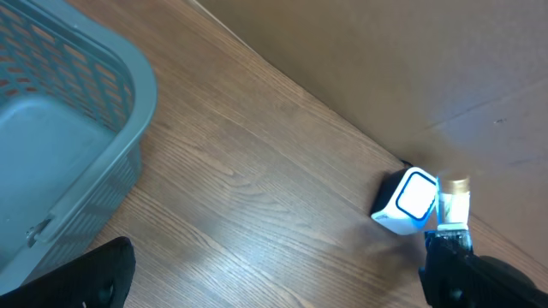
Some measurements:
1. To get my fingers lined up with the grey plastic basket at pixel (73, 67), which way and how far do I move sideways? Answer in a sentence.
The off-center distance of the grey plastic basket from the gripper centerline is 23.1 cm left.
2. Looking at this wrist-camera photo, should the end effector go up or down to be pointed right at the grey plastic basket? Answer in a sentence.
Pointing the TCP at the grey plastic basket means moving it in the image up.
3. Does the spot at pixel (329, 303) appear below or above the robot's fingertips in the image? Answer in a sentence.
The spot at pixel (329, 303) appears below the robot's fingertips in the image.
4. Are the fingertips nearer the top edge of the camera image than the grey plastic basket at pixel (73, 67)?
No.
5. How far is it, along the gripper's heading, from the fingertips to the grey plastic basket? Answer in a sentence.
The forward distance from the fingertips along the gripper's axis to the grey plastic basket is 25.4 cm.
